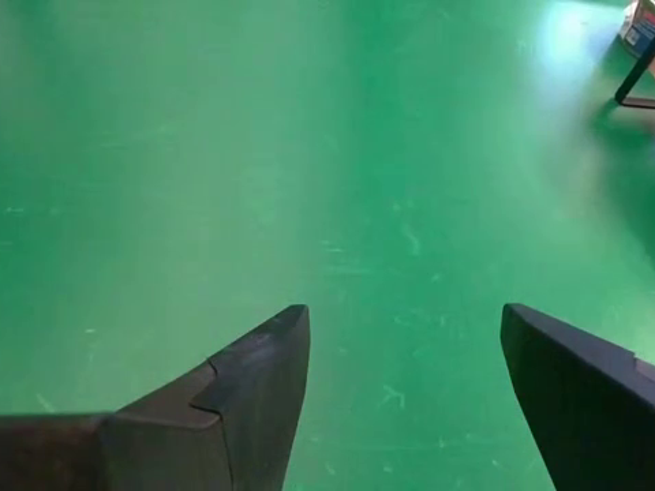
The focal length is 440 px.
Q: distance camera the spot at (258,280)
(in m) Round it. Answer in JSON.
A: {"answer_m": 0.21}
Q: How do the spot at (33,85) and the spot at (240,362) compare, which is closer to the camera? Answer in JSON.
A: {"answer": "spot at (240,362)"}
Q: The spot at (307,442) — depth? (in m) Round it. Answer in JSON.
A: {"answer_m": 0.17}
Q: which one is more distant the spot at (17,240) or the spot at (21,77)
Answer in JSON.
A: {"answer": "spot at (21,77)"}
Q: From this vantage point, how far off is the spot at (467,356)? (in m) Round it. Answer in JSON.
A: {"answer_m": 0.19}
